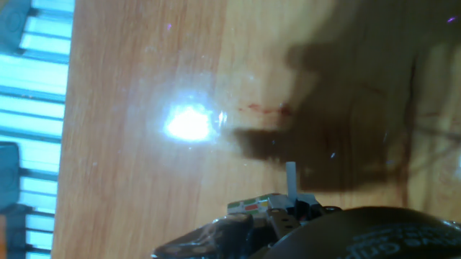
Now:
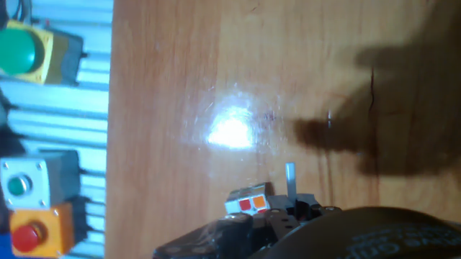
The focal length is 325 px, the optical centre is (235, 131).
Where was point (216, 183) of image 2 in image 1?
[210, 193]
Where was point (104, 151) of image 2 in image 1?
[57, 146]
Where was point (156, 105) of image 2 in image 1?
[134, 87]
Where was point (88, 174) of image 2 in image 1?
[32, 176]
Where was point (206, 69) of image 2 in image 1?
[205, 44]
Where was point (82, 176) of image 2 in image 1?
[23, 179]
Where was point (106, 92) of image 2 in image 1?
[64, 66]
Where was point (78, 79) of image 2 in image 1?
[23, 45]
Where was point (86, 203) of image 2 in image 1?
[28, 214]
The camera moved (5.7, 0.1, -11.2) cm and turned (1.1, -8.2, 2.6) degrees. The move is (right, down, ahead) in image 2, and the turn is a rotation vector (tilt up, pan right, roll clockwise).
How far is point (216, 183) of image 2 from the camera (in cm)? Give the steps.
Same point in image 1: (210, 193)
Lens distortion: small
With the camera's turn undone = (210, 193) rotated by (-1.1, 8.2, -2.6) degrees = (260, 200)
Parallax in x = 260 - 216 = 44 px
Pixels from centre = 260 - 235 = 25 px
Depth = (focal length · move right - pixels from centre · move ahead) / parallax = (325 · 5.7 - 25 · (-11.2)) / 44 = (1852.5 - (-280)) / 44 = 2132.5 / 44 = 48.5 cm
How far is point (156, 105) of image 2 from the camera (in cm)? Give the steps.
Same point in image 1: (134, 87)
Lens distortion: small
With the camera's turn undone = (134, 87) rotated by (-1.1, 8.2, -2.6) degrees = (182, 98)
Parallax in x = 182 - 156 = 26 px
Pixels from centre = 182 - 235 = -53 px
Depth = (focal length · move right - pixels from centre · move ahead) / parallax = (325 · 5.7 - (-53) · (-11.2)) / 26 = (1852.5 - 593.6) / 26 = 1258.9 / 26 = 48.4 cm
